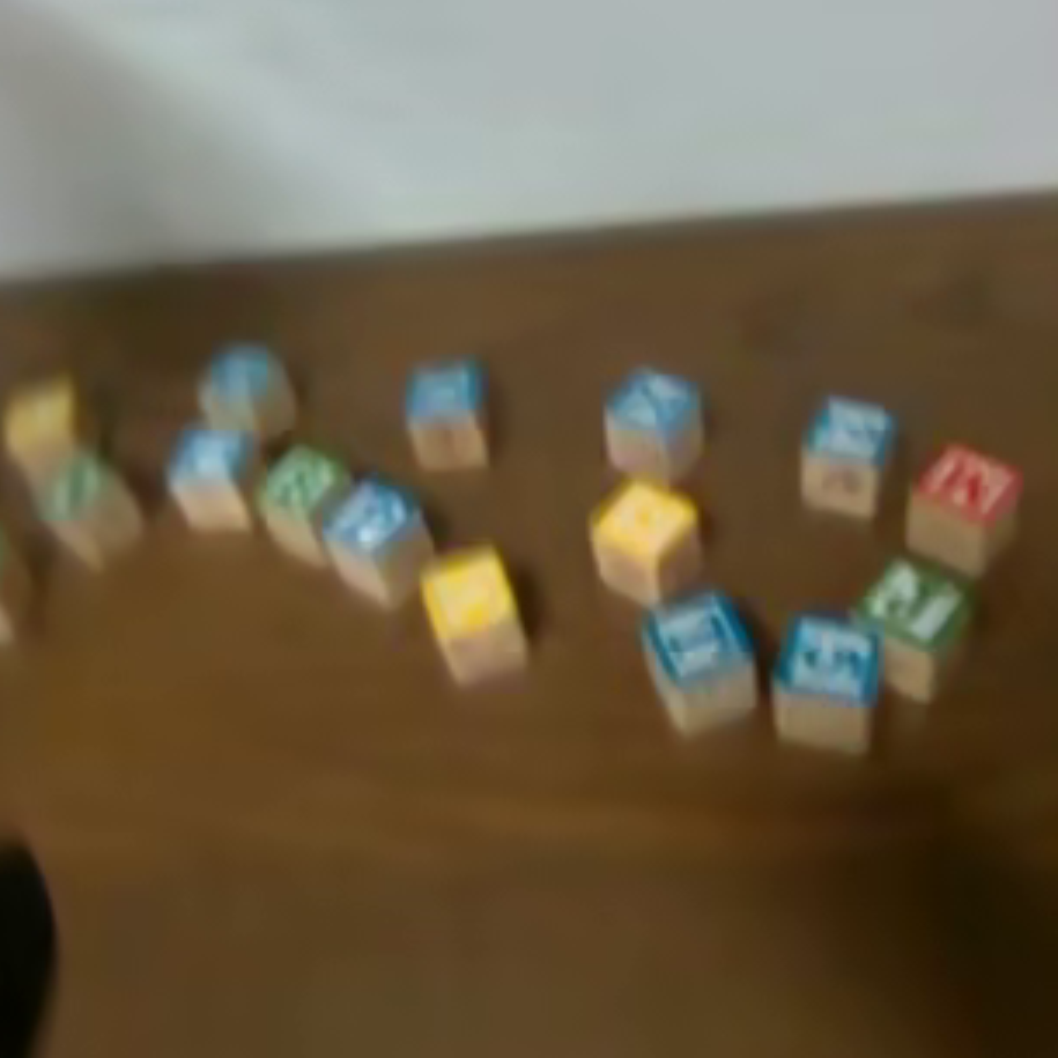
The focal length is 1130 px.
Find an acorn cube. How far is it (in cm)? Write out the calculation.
Position in the image: (372, 532)
Edge pixels: (354, 589), (402, 493)
Size in the image = √((402 − 354)² + (589 − 493)²) = 107 px
Actual size ≈ 4.3 cm
Depth = focal length × actual size ÷ size in the image = 1130 × 4.3 ÷ 107 = 45.4 cm
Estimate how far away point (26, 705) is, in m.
0.44
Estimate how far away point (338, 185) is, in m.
0.60
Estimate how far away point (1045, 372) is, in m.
0.48
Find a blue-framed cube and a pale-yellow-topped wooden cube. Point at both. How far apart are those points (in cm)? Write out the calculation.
Blue-framed cube: at (657, 435), depth ≈ 44.9 cm
Pale-yellow-topped wooden cube: at (650, 518), depth ≈ 41.8 cm
Difference in the image plane ≈ 3.3 cm
Depth difference = 44.9 − 41.8 = 3.1 cm
Total distance = √(difference in the image plane² + depth difference²) = √(3.3² + 3.1²) = 4.5 cm
